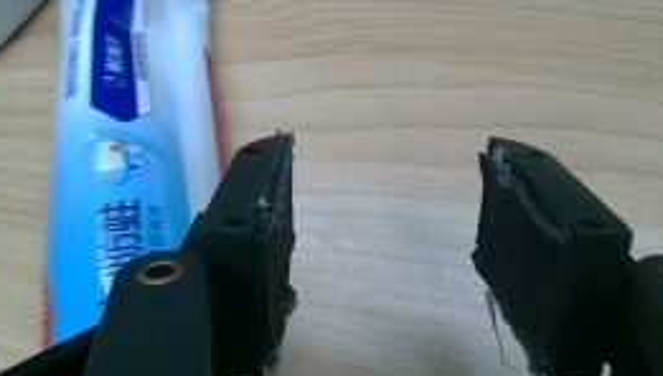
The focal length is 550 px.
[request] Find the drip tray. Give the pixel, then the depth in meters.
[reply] no drip tray in this image
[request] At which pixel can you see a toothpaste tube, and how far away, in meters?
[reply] (128, 135), 0.127 metres
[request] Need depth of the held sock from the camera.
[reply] not in the image
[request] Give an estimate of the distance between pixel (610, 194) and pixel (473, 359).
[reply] 0.060 metres
